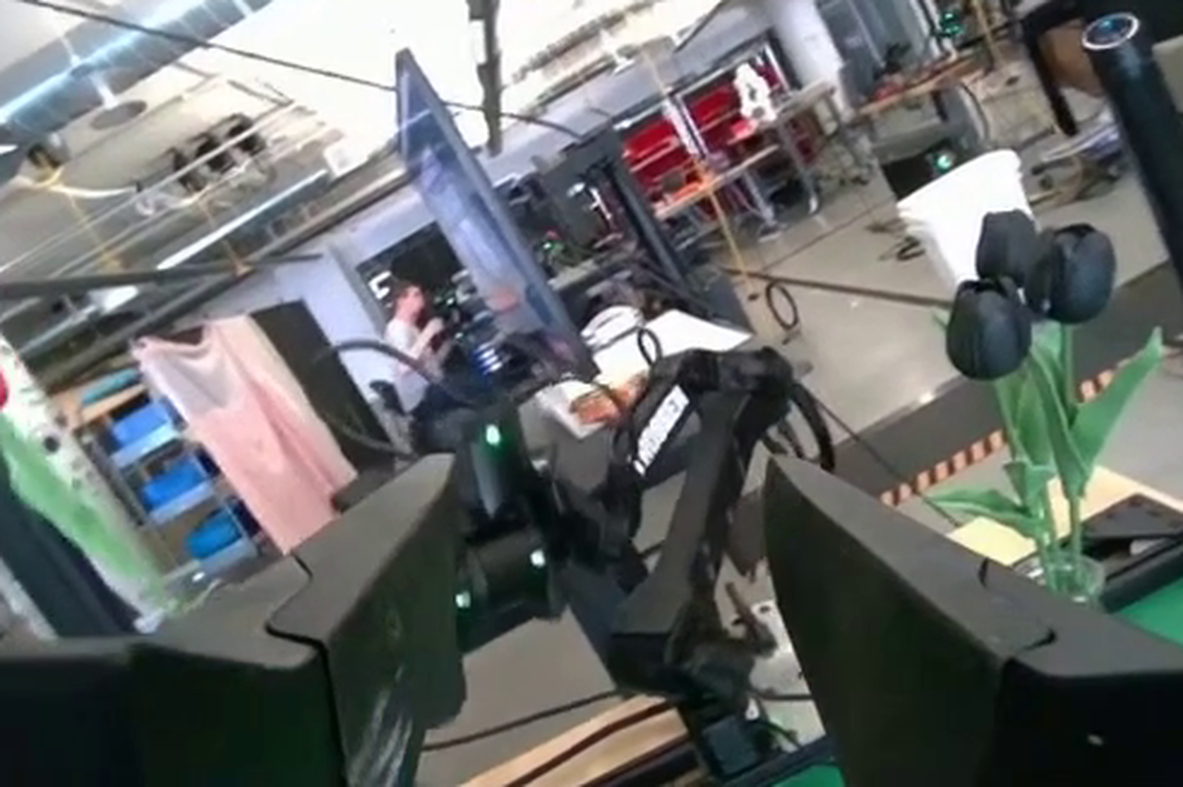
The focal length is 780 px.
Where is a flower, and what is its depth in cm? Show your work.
Location: (989, 332)
Endpoints: (988, 279), (988, 377)
Size in pixels = 377 − 279 = 98 px
True size ≈ 4.3 cm
Distance from the camera = focal length × true size / size in pixels = 780 × 4.3 / 98 = 34.2 cm
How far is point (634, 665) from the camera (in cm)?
57.2
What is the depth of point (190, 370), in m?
3.516
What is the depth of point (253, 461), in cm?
359.0
